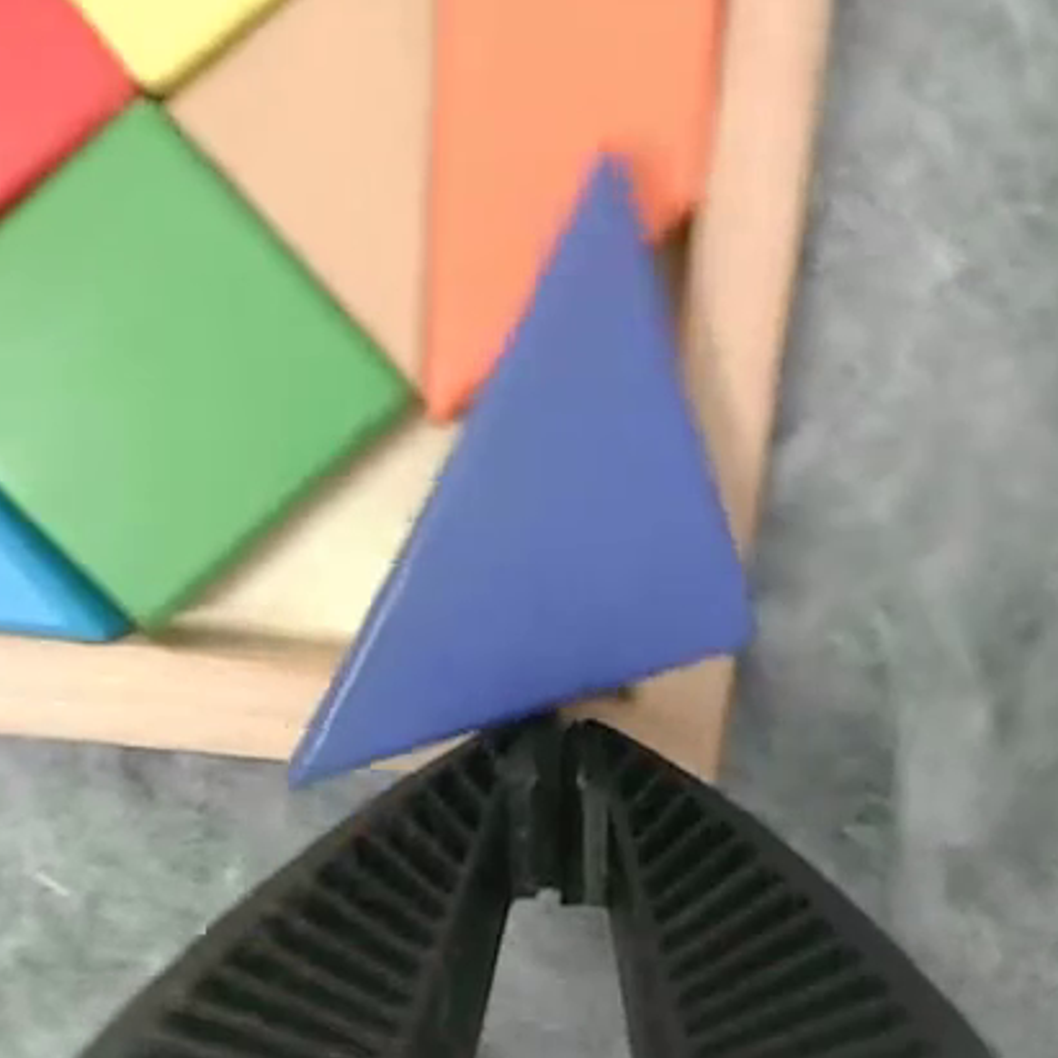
1. For my lab report, what is the width of the green square (meters)?
Approximately 0.035 m.
2. Let me know the depth of the dark blue triangle located at (570,570). (in meters)
Approximately 0.112 m.
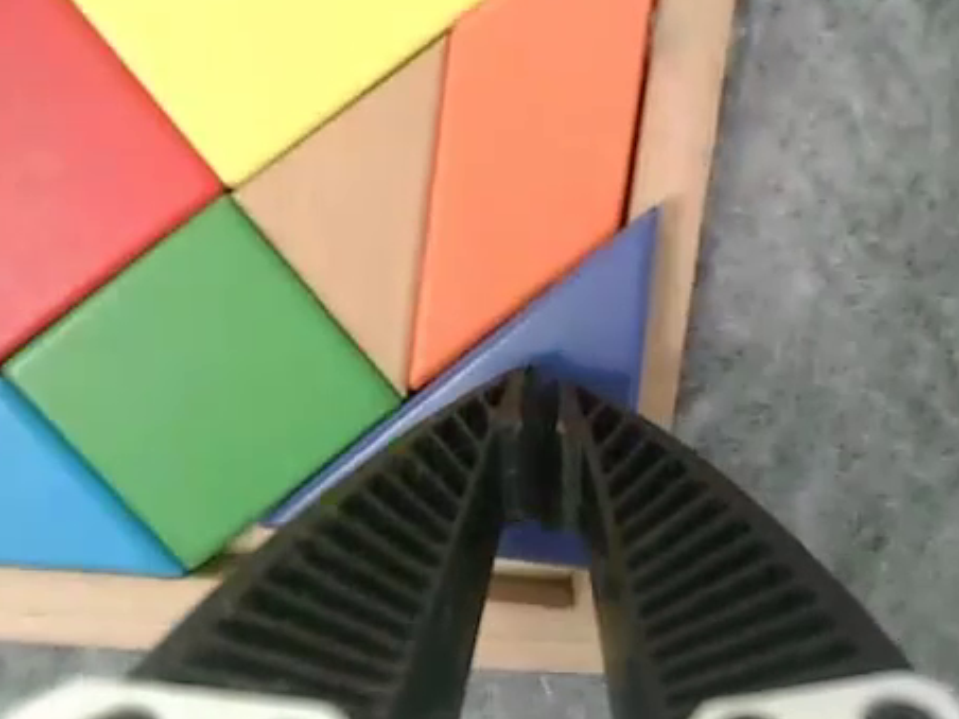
3. Let me know the depth of the light blue triangle located at (5,495). (in meters)
Approximately 0.126 m.
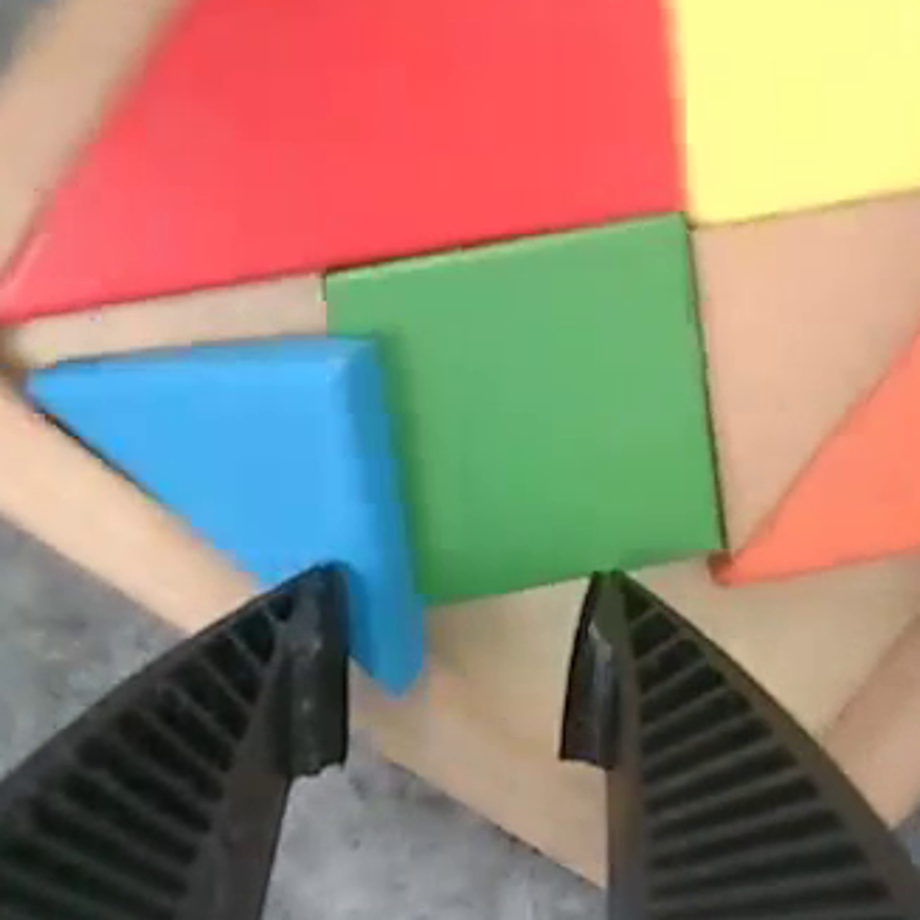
4. Let me know the depth of the small blue triangle located at (257,440). (in meters)
Approximately 0.126 m.
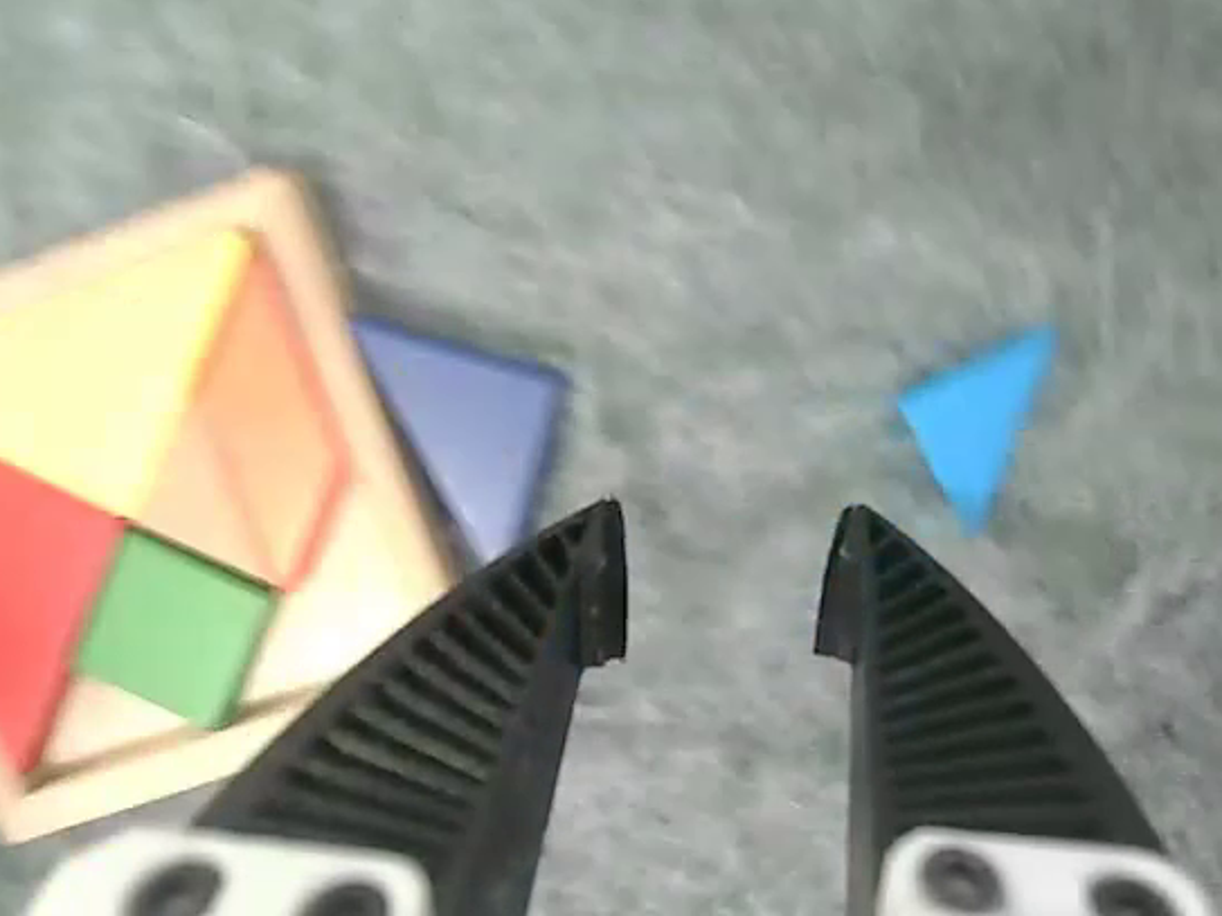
5. Let me know the depth of the small blue triangle located at (968,410). (in meters)
Approximately 0.211 m.
